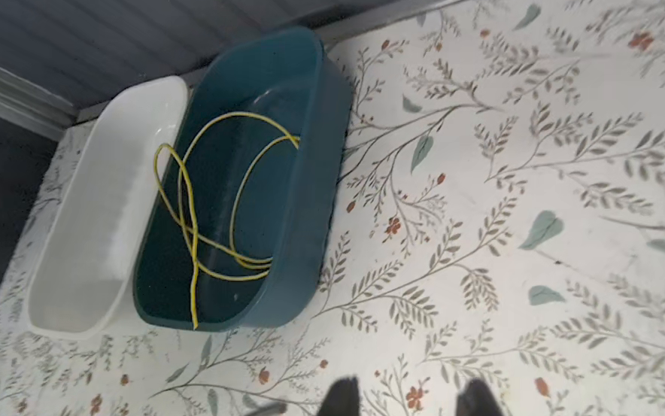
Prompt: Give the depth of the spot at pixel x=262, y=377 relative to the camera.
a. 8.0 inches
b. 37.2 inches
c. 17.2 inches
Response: c. 17.2 inches

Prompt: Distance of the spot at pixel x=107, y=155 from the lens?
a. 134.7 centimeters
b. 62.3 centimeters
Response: b. 62.3 centimeters

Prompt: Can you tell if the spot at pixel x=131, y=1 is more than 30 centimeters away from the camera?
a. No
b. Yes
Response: b. Yes

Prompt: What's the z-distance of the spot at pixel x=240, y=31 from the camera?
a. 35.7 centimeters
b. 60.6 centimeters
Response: b. 60.6 centimeters

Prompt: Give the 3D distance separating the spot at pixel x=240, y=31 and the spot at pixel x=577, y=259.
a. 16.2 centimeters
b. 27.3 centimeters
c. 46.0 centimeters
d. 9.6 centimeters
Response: c. 46.0 centimeters

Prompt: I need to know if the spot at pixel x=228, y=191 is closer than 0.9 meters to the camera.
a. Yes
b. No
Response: a. Yes

